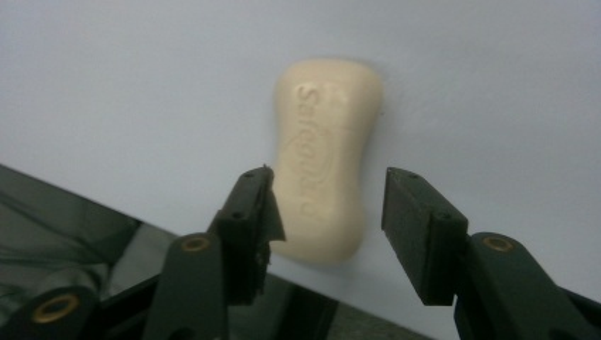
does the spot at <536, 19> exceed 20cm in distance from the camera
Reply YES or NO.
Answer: NO.
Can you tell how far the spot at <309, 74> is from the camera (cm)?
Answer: The spot at <309, 74> sits about 14.9cm away.
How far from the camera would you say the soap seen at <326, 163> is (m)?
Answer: Somewhere near 0.146m.
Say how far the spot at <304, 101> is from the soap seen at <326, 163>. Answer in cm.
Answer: Somewhere around 3.2cm.
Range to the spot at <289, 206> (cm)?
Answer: It's roughly 14.8cm from the lens.
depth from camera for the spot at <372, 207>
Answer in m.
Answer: Looks like 0.167m.
